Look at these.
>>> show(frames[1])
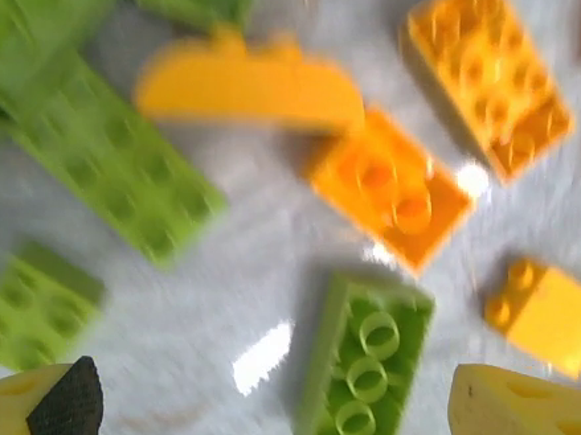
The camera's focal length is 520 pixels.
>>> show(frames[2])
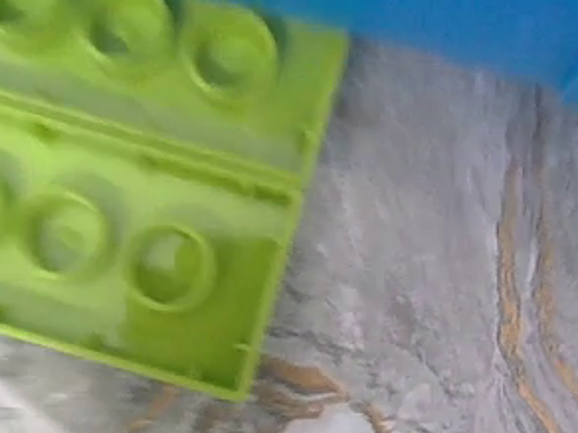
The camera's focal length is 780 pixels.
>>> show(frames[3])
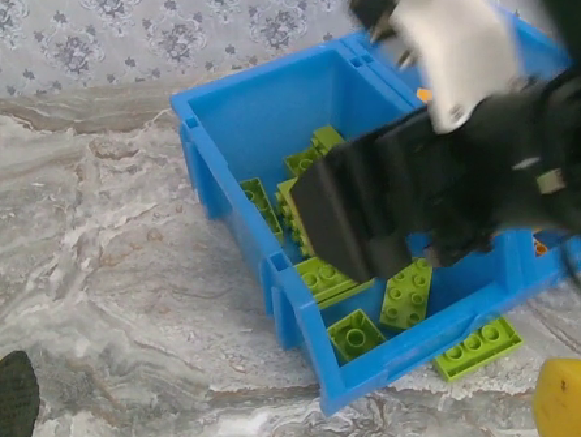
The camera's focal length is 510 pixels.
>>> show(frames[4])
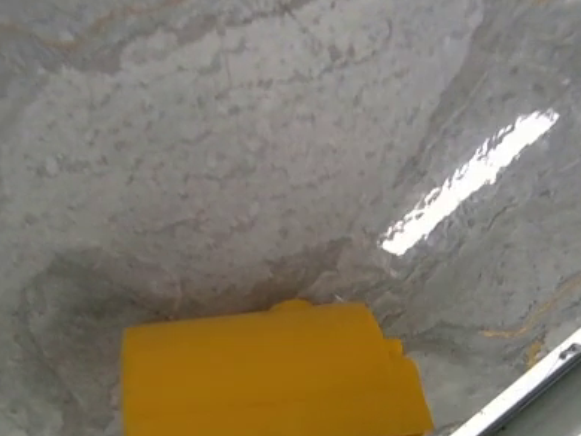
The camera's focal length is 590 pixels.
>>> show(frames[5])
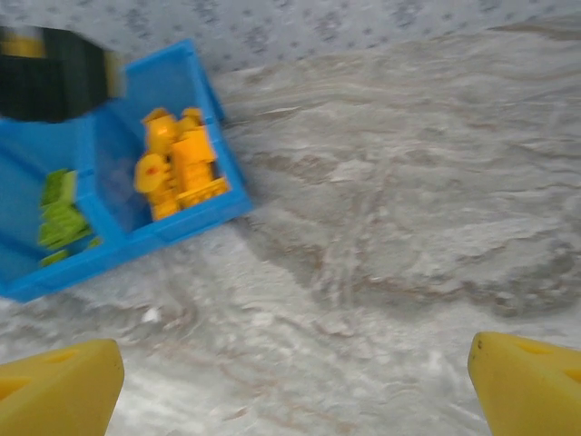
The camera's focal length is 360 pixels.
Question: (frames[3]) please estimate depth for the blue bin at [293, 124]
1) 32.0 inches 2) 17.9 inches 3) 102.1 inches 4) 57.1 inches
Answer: 2

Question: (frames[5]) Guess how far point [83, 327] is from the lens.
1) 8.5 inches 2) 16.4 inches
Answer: 2

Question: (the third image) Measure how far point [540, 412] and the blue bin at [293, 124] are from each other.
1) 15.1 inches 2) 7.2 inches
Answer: 1

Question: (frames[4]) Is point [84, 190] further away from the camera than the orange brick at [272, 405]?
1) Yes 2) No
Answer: 1

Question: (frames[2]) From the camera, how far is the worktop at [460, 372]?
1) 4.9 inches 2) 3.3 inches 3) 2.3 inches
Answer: 1

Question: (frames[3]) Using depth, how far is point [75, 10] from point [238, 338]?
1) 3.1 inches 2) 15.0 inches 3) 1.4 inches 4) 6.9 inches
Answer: 2

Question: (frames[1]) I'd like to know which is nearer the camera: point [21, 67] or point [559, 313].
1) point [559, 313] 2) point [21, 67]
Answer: 2

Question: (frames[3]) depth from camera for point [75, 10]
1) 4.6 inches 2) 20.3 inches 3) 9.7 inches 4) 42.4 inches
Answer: 2

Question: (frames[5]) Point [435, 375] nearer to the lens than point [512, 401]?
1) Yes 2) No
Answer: 2

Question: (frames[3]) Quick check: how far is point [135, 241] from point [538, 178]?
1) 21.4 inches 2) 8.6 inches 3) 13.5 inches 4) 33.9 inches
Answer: 3

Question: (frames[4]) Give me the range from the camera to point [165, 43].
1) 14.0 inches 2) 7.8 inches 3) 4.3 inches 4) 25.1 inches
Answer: 3

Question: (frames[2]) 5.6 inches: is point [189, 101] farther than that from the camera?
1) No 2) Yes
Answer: 1

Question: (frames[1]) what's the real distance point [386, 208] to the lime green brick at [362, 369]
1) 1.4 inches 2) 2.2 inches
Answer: 2

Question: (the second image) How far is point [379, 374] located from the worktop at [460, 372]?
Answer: 0.5 inches.

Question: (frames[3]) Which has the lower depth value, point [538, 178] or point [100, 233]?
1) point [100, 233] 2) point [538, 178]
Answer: 2

